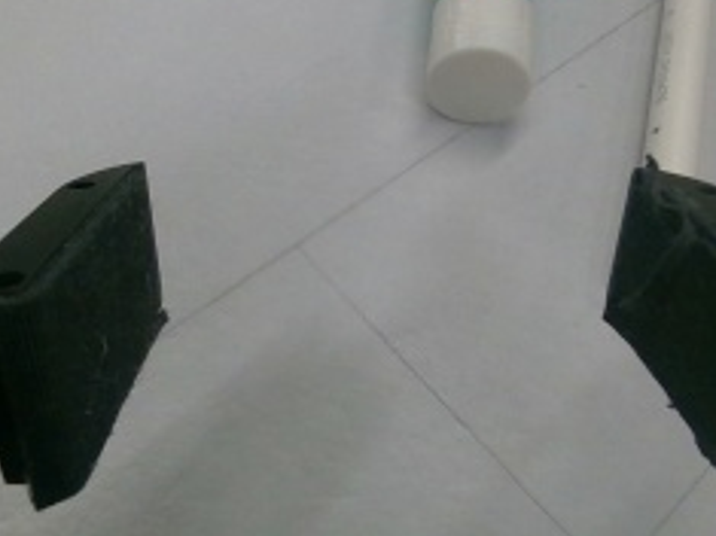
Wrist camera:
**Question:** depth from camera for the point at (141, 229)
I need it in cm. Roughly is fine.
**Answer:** 10 cm

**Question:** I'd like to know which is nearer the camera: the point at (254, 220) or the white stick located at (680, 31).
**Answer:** the point at (254, 220)

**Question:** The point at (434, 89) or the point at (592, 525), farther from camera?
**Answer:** the point at (434, 89)

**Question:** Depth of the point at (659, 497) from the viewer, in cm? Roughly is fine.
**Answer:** 13 cm

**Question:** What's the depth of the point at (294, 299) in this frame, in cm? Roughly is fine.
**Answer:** 14 cm

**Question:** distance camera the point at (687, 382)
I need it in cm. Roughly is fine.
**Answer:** 9 cm

